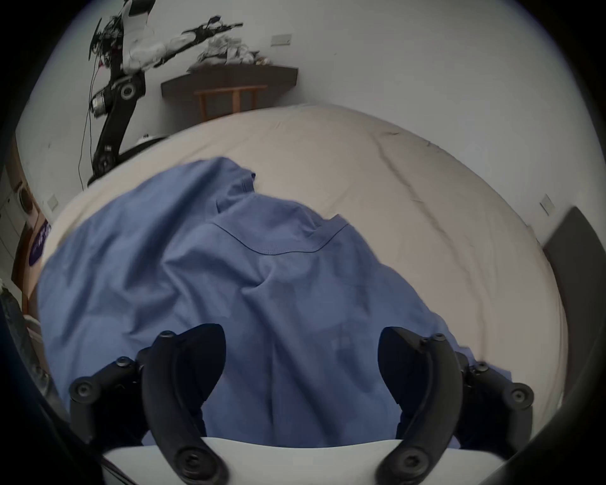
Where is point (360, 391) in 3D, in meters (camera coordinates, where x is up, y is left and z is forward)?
(-0.113, -0.044, 0.102)

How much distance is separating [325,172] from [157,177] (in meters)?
0.28

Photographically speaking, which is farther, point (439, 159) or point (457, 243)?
point (439, 159)

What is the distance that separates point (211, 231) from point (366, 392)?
0.20 metres

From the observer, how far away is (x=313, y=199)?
0.24 m

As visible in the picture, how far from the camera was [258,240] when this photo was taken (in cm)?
17.2

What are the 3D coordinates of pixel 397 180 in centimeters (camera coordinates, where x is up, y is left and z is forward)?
(13.0, -19.3, 32.4)

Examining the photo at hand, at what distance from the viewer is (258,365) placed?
0.11 metres

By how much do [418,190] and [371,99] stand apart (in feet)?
3.04

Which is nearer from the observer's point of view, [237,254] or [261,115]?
[237,254]

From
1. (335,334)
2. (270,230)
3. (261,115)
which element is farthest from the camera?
(261,115)

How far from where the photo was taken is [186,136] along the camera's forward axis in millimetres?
357

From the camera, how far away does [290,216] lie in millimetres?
194

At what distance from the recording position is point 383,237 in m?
0.21

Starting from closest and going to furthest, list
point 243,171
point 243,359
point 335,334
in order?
point 243,359 → point 335,334 → point 243,171

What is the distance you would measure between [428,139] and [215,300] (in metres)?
1.25

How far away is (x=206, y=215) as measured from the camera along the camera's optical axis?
18.4 cm

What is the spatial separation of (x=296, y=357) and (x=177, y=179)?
0.26m

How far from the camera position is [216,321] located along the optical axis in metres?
0.12

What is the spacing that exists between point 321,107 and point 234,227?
0.91m

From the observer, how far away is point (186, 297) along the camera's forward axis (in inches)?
4.96

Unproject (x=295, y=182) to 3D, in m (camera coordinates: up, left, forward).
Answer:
(0.090, 0.012, 0.256)
